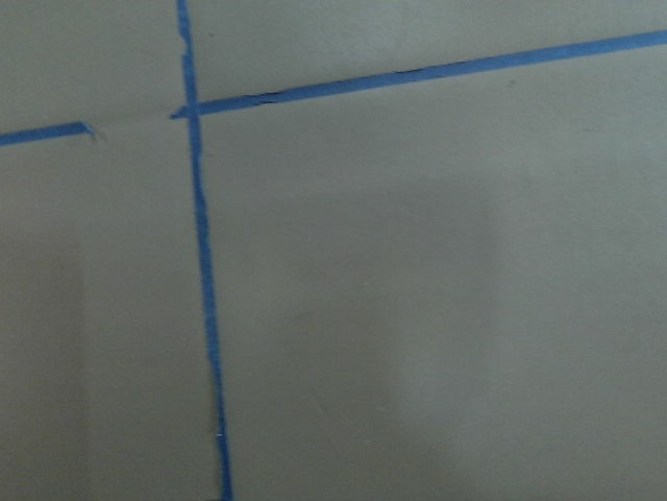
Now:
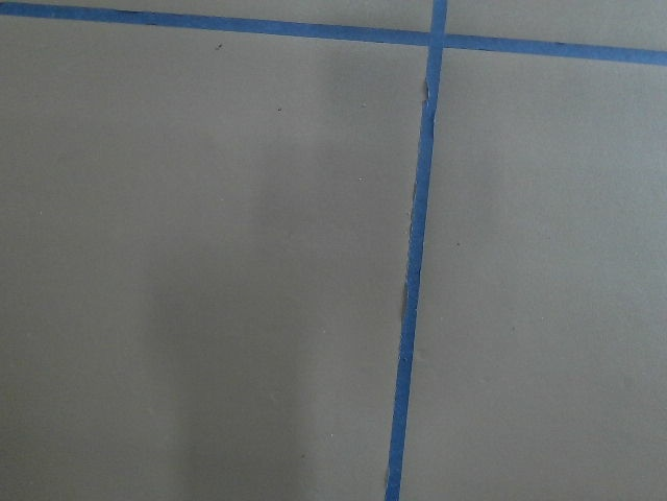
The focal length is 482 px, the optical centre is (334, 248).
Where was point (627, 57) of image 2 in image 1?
out of view
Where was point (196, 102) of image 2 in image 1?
[497, 143]
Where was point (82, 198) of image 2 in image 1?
[404, 261]
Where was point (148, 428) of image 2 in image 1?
[524, 475]
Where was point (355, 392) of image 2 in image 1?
out of view
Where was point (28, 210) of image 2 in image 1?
[352, 284]
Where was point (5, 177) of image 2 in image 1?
[322, 257]
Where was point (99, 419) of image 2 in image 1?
[471, 476]
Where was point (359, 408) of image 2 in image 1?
out of view
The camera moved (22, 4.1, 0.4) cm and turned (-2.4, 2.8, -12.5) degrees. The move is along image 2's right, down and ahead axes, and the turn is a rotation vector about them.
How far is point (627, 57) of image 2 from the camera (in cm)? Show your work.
Match in image 1: out of view, so can't triangulate
Estimated depth ≈ 34.4 cm
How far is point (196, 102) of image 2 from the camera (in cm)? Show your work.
Match in image 1: (497, 143)
Lens distortion: small
Corrected for the turn = (497, 143) rotated by (2.4, -2.8, 12.5) degrees = (493, 159)
Parallax in x = 493 − 196 = 297 px
Pixels from centre = 493 − 334 = 159 px
Depth = (focal length × move right − pixels from centre × move ahead) / parallax = (482 × 22 − 159 × 0.4) / 297 = (10604 − 63.6) / 297 = 10540.4 / 297 = 35.5 cm
